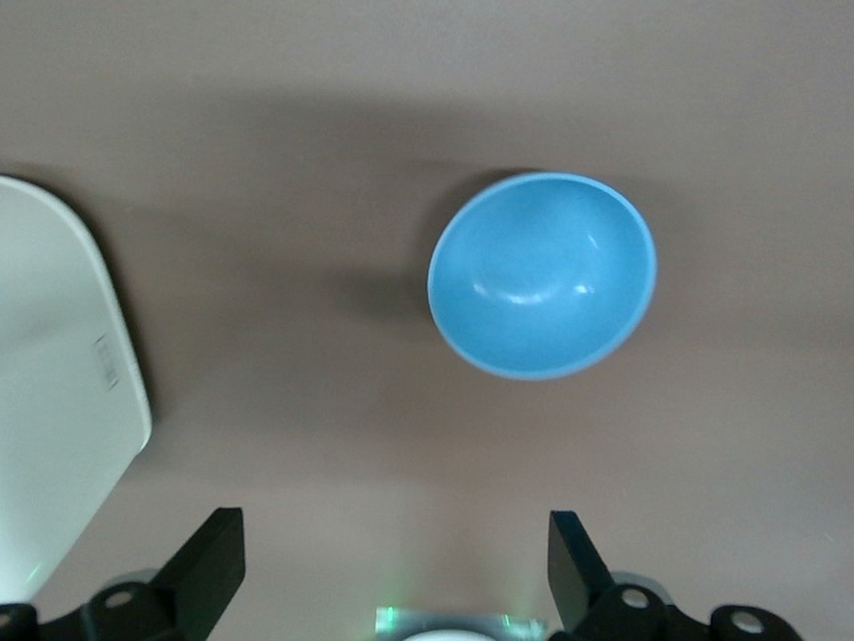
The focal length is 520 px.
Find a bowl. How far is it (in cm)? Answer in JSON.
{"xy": [541, 277], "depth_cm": 35.2}
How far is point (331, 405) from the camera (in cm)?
42.3
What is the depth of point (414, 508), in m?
0.489
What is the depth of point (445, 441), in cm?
44.6
